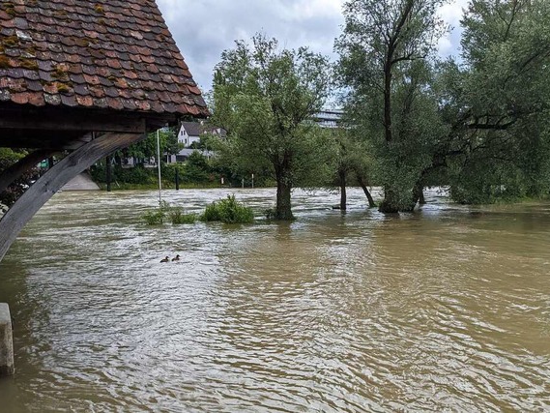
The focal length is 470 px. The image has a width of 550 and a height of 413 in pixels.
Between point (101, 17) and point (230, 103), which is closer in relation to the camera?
point (101, 17)

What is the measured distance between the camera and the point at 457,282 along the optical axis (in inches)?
354

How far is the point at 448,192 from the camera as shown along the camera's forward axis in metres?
23.5

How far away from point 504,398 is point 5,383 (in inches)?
191

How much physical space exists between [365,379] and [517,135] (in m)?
19.0

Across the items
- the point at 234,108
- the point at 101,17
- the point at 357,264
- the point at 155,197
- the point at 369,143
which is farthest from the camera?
the point at 155,197

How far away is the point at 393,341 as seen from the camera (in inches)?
233

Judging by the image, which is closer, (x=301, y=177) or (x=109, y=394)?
(x=109, y=394)

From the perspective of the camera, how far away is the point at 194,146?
235 ft

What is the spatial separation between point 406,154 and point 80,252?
47.5 feet

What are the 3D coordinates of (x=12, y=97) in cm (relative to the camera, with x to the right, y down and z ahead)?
(-234, -97, 427)

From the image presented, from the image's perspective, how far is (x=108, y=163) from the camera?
50825 mm

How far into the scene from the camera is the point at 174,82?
5469 millimetres

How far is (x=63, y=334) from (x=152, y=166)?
57.9 meters

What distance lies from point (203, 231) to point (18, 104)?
13.4 metres

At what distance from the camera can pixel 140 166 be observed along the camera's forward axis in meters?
59.4

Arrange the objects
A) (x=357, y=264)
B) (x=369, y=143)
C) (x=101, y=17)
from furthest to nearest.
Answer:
(x=369, y=143), (x=357, y=264), (x=101, y=17)

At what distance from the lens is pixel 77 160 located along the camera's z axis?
4.96m

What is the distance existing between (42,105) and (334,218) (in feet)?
61.8

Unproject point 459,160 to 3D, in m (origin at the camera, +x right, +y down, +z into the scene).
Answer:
(8.95, -2.25, 22.80)

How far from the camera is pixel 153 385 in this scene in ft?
15.8

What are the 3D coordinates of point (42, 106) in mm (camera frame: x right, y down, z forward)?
(-2148, -919, 4414)

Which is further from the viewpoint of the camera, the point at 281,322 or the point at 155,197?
the point at 155,197
